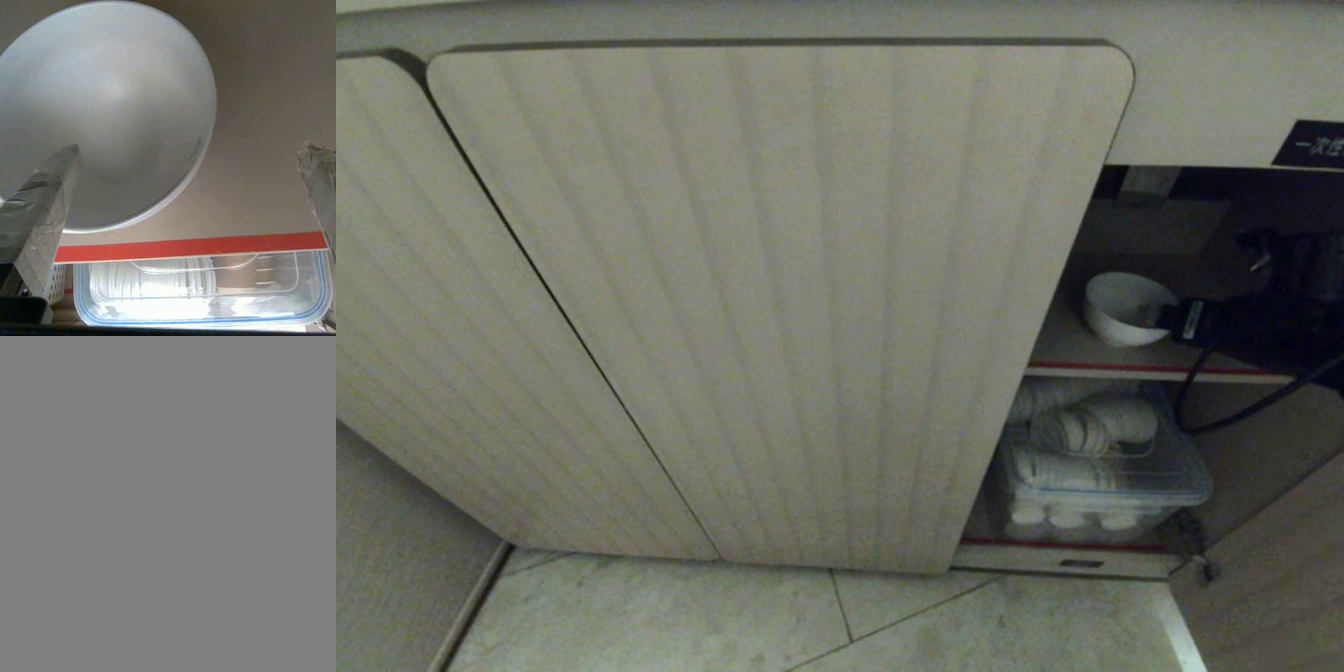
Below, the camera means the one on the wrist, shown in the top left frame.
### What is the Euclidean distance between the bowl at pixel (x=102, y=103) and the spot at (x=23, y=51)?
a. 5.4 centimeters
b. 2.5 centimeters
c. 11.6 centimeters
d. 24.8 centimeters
a.

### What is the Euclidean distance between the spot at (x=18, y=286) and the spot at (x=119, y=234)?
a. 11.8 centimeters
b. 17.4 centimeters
a.

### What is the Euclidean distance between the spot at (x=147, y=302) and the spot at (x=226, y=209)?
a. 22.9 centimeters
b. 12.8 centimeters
a.

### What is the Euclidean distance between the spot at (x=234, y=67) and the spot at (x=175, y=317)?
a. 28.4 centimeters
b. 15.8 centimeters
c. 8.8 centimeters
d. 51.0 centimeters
a.

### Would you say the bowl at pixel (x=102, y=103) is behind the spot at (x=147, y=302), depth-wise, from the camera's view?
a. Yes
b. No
b.

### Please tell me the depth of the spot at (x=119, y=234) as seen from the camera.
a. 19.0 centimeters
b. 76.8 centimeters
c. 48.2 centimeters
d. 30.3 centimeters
a.

